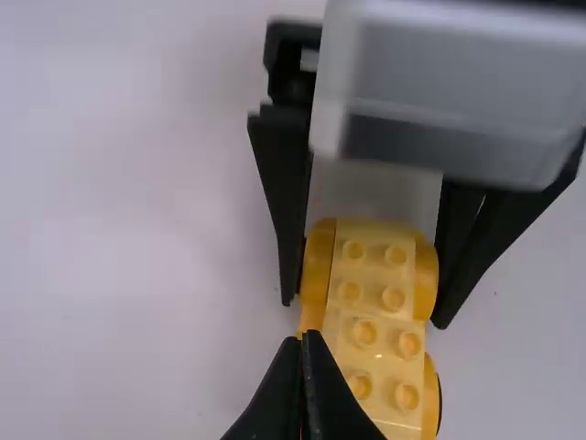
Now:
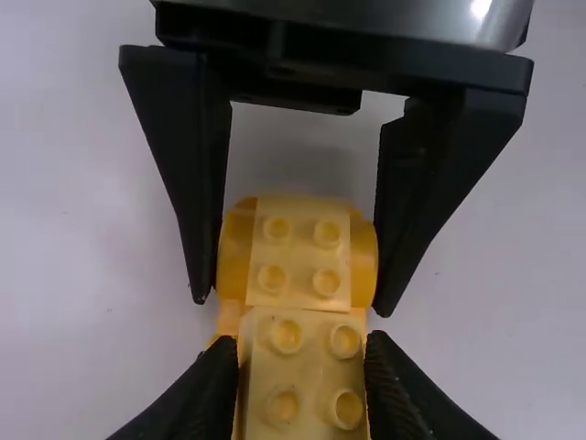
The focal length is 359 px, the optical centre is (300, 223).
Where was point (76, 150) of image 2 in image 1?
[179, 166]
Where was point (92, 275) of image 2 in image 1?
[194, 273]
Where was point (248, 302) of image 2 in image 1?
[328, 308]
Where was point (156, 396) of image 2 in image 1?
[243, 376]
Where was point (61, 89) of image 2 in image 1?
[167, 113]
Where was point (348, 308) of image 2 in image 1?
[410, 320]
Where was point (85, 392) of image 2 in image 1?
[189, 367]
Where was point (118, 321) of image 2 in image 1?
[214, 312]
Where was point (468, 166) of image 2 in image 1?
[524, 207]
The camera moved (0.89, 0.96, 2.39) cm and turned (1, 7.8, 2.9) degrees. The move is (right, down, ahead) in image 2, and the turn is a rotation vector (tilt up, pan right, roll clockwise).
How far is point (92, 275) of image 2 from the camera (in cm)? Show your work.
Same point in image 1: (194, 273)
Lens distortion: small
Without the rotation = (194, 273) rotated by (-1, -7.8, -2.9) degrees = (141, 289)
Disparity in x = 141 − 92 = 49 px
Pixels from centre = 141 − 300 = -159 px
Depth = (focal length × move right − pixels from centre × move ahead) ÷ disparity = (359 × 0.89 − (-159) × 2.39) ÷ 49 = (319.51 − (-380.01)) ÷ 49 = 699.52 ÷ 49 = 14.3 cm
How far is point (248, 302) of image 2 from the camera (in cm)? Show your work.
Same point in image 1: (328, 308)
Lens distortion: small
Without the rotation = (328, 308) rotated by (-1, -7.8, -2.9) degrees = (284, 314)
Disparity in x = 284 − 248 = 36 px
Pixels from centre = 284 − 300 = -16 px
Depth = (focal length × move right − pixels from centre × move ahead) ÷ disparity = (359 × 0.89 − (-16) × 2.39) ÷ 36 = (319.51 − (-38.24)) ÷ 36 = 357.75 ÷ 36 = 9.9 cm
